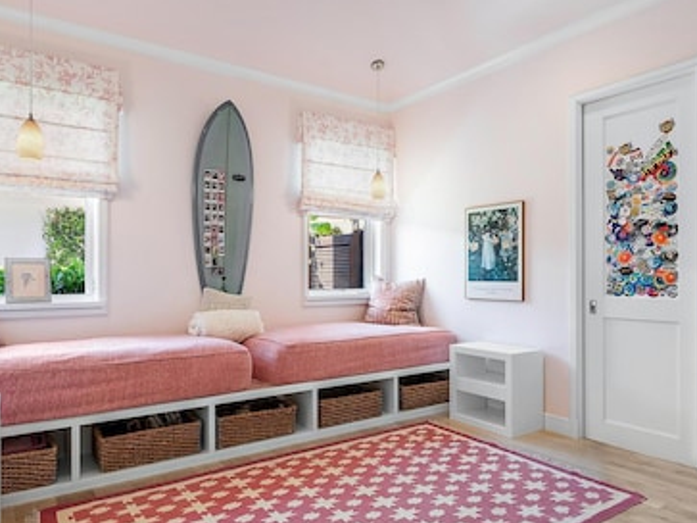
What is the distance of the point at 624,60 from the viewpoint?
3.21 metres

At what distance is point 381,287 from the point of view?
4660 mm

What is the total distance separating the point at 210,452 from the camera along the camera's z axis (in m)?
2.99

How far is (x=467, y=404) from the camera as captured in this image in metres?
3.95

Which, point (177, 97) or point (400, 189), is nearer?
point (177, 97)

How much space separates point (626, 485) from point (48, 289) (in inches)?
141

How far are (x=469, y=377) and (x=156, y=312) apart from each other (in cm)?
234

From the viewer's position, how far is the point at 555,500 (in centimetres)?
244

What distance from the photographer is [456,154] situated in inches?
172

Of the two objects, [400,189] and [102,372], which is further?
[400,189]

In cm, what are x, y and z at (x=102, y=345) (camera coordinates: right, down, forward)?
(-142, 49, 299)

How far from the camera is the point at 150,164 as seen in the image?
3.73 meters

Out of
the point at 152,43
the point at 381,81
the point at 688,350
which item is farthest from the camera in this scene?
the point at 381,81

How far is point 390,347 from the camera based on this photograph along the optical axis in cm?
377

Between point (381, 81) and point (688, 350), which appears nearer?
point (688, 350)

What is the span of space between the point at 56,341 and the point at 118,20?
6.91 ft

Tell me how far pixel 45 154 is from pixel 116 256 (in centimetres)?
77

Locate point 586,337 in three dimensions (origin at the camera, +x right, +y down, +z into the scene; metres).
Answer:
(1.61, 0.52, 3.45)

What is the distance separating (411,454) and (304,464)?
0.65 m

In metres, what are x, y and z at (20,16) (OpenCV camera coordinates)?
(-2.05, -1.52, 3.28)

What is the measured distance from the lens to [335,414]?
137 inches

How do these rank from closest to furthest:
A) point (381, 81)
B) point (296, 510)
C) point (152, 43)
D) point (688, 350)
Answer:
point (296, 510) → point (688, 350) → point (152, 43) → point (381, 81)

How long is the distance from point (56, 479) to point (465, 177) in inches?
136
